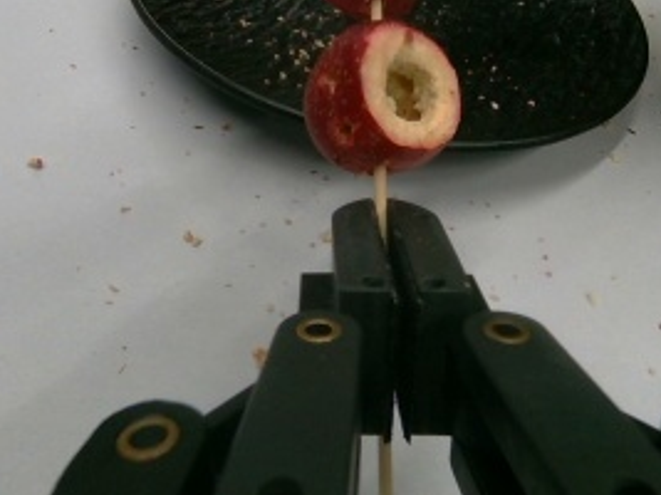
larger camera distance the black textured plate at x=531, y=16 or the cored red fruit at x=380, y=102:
the black textured plate
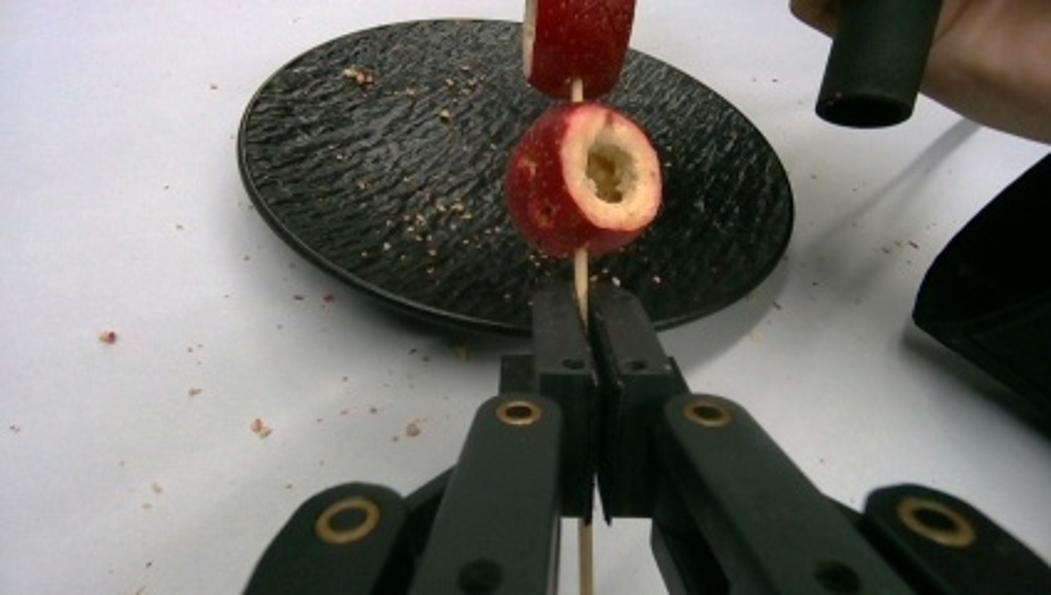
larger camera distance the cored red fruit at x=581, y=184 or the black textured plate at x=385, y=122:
the black textured plate
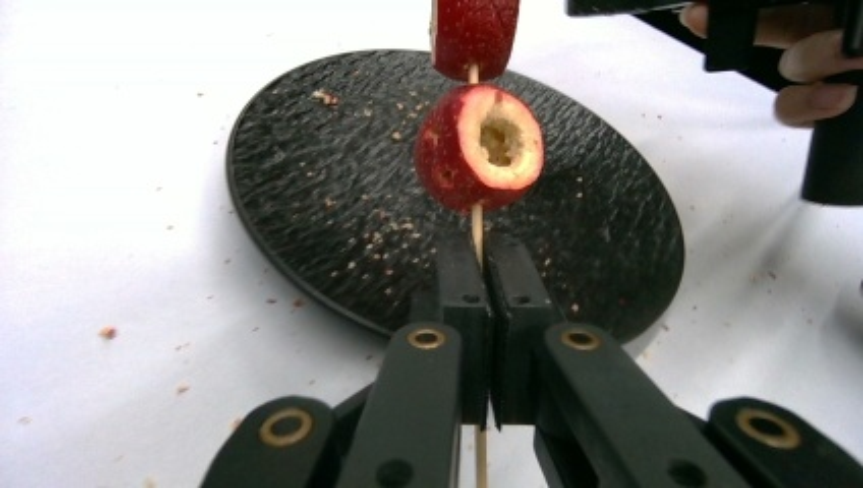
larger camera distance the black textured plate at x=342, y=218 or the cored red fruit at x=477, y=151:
the black textured plate
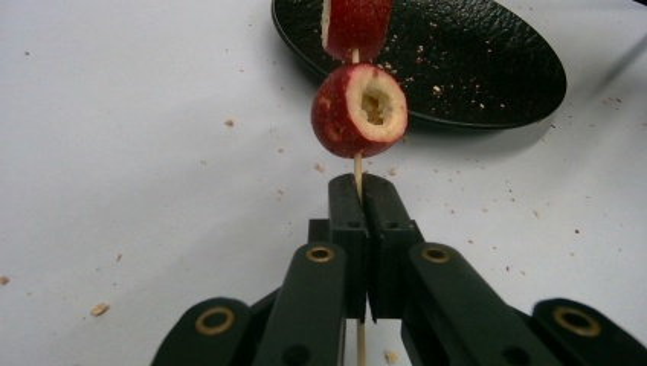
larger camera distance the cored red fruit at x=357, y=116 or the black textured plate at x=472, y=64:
the black textured plate
